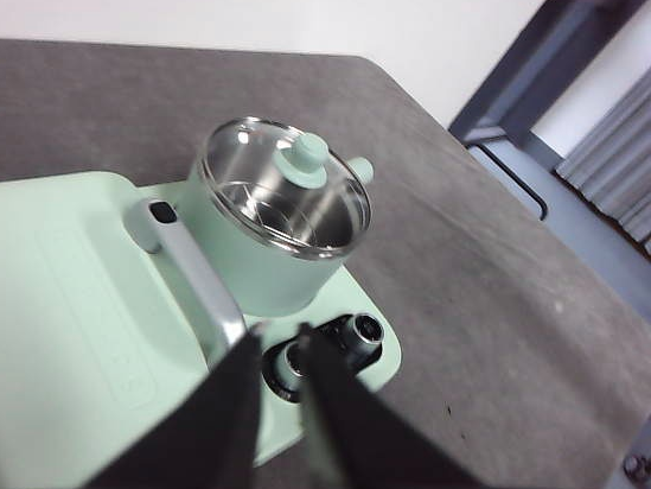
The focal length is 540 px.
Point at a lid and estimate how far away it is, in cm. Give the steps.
Pixel: (260, 186)
Opposite edges: (204, 146), (367, 227)
Size in the image = √((367 − 204)² + (227 − 146)²) = 182 px
Real size ≈ 15.3 cm
Depth = focal length × real size ÷ size in the image = 540 × 15.3 ÷ 182 = 45.4 cm
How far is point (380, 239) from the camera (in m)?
0.71
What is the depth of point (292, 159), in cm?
42.5
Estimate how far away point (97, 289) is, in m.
0.37
